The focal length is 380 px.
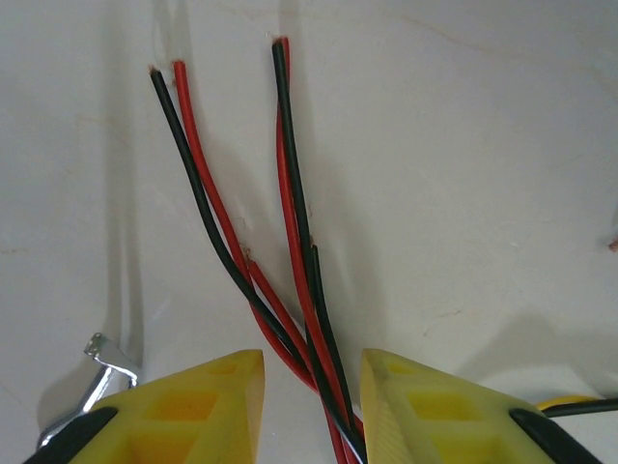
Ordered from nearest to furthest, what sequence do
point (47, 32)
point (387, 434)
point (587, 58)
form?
point (387, 434) < point (587, 58) < point (47, 32)

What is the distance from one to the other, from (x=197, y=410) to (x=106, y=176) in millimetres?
85

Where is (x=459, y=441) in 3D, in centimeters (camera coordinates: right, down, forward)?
(2.4, 3.3, 5.9)

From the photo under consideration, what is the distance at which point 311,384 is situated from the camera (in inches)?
4.88

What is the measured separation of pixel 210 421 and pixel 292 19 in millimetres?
99

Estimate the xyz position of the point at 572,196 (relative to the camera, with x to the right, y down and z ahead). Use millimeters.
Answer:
(72, -10, 102)

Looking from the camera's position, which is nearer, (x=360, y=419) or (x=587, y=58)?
(x=587, y=58)

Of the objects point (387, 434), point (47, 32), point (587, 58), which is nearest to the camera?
point (387, 434)

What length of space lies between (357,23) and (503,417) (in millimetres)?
97

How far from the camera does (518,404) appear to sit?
0.07 m

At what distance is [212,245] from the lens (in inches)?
4.72

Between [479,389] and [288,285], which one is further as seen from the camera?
[288,285]

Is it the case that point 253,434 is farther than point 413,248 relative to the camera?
No

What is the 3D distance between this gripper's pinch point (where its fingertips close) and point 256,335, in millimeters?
38

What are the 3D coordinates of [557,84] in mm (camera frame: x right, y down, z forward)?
(64, -38, 97)

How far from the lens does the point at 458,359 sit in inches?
4.60

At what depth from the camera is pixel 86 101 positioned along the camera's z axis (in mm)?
118

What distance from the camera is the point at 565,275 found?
0.11m

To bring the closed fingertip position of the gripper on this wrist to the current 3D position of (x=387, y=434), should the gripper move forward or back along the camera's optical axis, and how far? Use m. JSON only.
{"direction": "back", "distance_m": 0.029}

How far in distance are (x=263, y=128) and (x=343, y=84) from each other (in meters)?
0.03

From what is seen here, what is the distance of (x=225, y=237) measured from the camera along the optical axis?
0.391 ft

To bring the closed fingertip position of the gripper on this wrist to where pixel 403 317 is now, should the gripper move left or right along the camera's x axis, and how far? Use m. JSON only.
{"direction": "right", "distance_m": 0.028}

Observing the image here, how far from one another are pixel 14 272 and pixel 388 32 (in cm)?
15.1

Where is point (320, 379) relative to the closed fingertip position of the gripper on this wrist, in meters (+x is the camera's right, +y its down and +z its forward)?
(0.003, 0.012, 0.024)

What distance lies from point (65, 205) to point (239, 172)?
64 mm

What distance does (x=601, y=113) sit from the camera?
0.10 metres

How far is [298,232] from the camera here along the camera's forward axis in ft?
0.38
